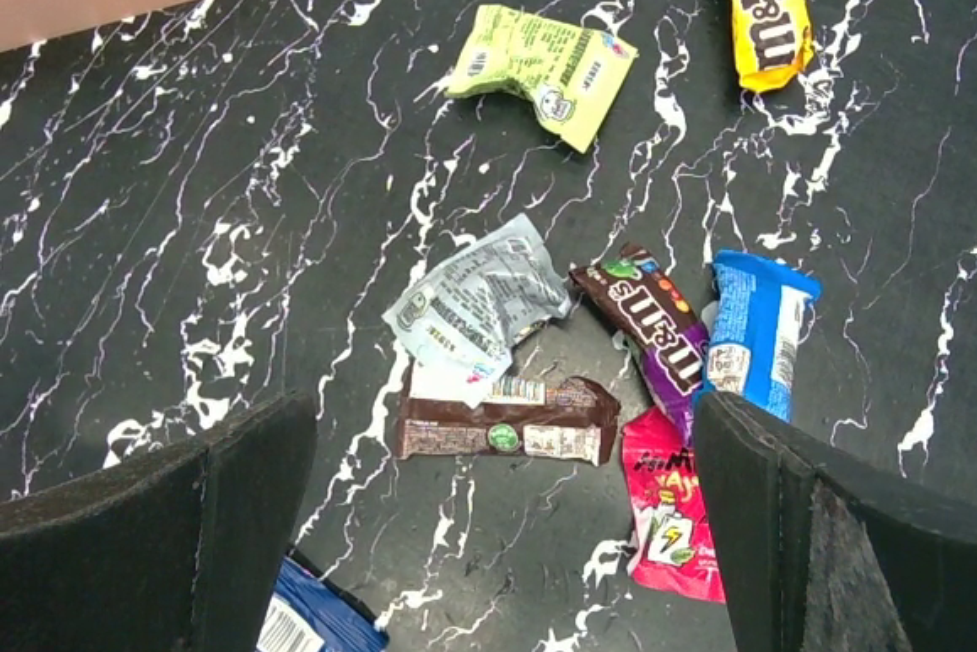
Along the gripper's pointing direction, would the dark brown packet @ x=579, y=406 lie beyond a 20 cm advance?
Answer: No
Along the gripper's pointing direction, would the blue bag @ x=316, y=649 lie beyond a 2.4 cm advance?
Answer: No
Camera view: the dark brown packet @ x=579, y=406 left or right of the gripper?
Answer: right
